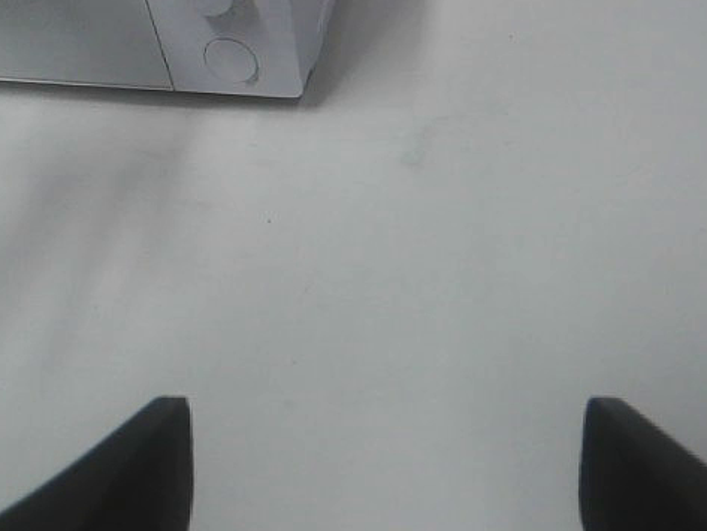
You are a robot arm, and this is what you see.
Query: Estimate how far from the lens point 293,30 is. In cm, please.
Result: About 47.7 cm.
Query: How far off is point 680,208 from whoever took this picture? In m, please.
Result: I'd say 0.462 m.
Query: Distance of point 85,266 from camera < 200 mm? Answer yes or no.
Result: No
